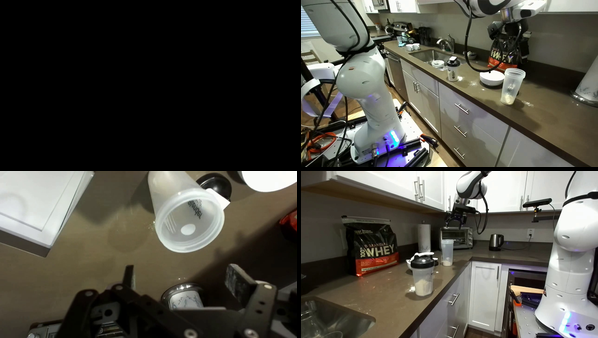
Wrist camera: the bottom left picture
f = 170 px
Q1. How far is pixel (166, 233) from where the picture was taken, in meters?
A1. It's about 0.263 m away.

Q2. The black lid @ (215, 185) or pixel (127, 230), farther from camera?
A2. The farther one is pixel (127, 230).

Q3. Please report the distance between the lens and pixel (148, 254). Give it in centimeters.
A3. 50.6 cm or so.

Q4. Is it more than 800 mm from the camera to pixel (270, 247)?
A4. No.

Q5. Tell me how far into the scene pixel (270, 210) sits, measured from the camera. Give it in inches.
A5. It's about 17.9 in away.

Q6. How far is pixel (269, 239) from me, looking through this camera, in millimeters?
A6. Maybe 533 mm.

